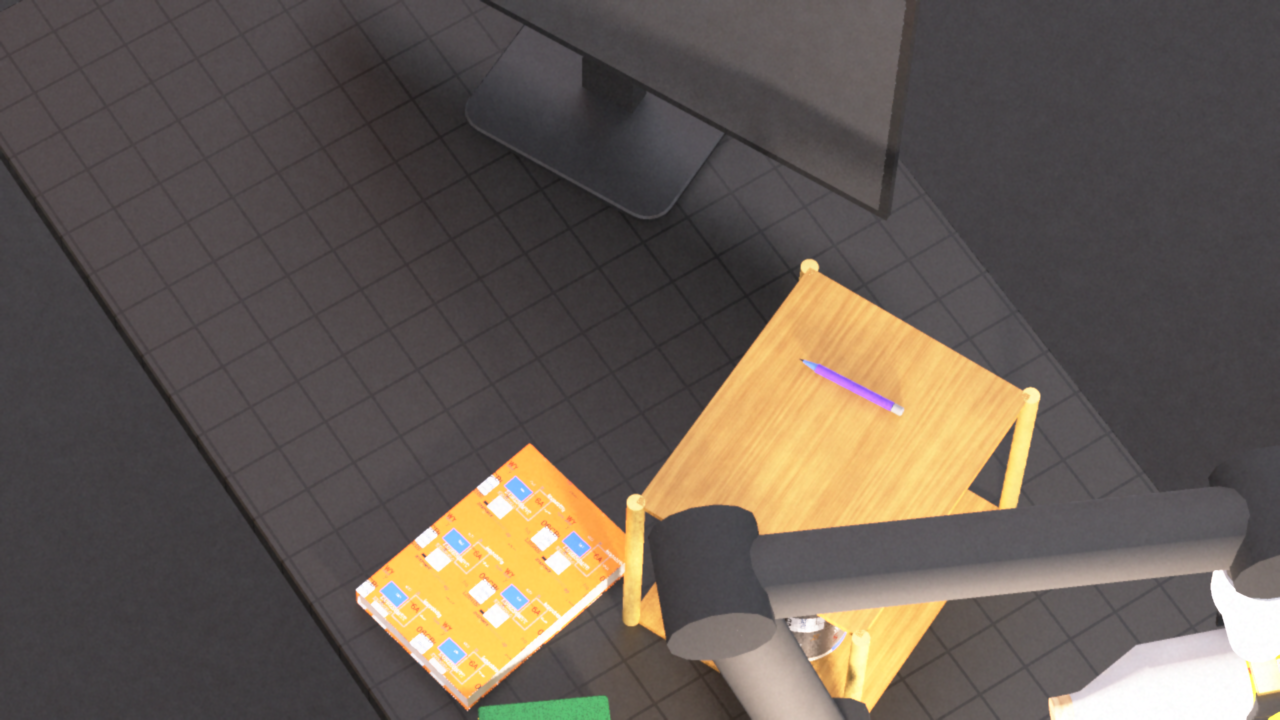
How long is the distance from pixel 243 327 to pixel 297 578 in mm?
256

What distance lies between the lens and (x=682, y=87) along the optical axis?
13.525 feet

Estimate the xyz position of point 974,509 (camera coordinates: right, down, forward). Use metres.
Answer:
(0.297, 0.133, 4.062)

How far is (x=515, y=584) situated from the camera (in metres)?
3.997

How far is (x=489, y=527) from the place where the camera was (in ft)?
13.195

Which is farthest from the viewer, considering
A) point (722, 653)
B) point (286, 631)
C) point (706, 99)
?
point (286, 631)

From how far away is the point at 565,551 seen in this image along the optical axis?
13.164 feet

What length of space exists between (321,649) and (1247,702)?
5.131 ft

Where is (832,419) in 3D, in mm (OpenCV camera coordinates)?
(162, 50, 3846)

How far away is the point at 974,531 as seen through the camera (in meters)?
3.400

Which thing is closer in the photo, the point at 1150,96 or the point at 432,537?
the point at 432,537

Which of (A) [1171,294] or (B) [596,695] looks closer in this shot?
(B) [596,695]

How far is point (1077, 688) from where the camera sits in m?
3.990

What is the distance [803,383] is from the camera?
3.861 meters

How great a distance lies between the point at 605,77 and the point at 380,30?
23.0 cm

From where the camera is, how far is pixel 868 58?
12.787ft

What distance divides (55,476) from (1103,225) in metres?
1.232
